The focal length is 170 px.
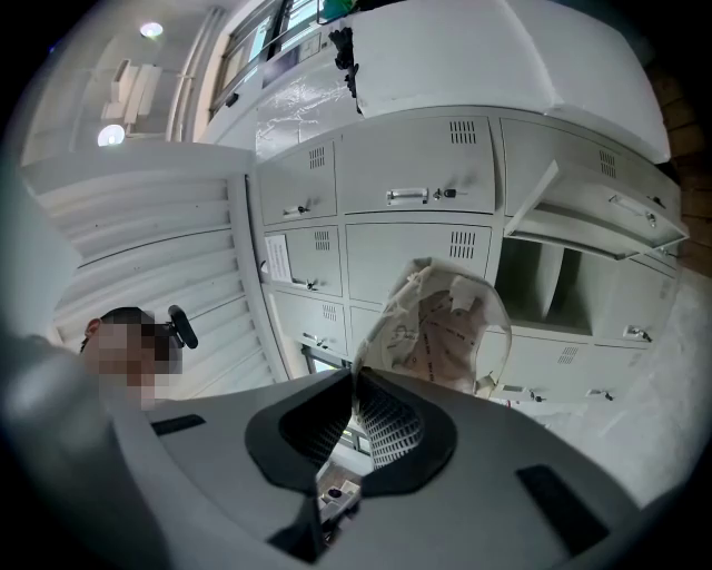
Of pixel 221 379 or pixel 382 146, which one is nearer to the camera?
pixel 382 146

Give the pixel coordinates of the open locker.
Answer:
[555,278]

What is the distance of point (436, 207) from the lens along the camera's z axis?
379 millimetres

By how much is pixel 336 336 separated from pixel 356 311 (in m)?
0.183

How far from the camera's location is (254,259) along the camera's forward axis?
4.912 feet

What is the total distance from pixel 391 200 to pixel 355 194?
0.390 ft

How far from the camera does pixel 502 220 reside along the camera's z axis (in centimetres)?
32.4

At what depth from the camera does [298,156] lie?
19.92 inches

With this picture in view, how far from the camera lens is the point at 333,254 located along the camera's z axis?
1.900ft

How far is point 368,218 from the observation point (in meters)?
0.480

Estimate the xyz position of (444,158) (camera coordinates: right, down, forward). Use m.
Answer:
(0.213, -0.313, 0.328)

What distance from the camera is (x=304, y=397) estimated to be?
6.6 centimetres

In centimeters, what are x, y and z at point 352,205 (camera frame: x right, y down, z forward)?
(-1.8, -24.7, 48.6)

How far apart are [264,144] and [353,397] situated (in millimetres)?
1075

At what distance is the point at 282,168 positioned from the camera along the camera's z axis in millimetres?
553

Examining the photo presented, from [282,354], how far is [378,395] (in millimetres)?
2140

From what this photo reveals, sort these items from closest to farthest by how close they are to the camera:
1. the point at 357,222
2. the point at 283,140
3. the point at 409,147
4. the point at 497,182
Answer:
the point at 497,182 → the point at 409,147 → the point at 357,222 → the point at 283,140
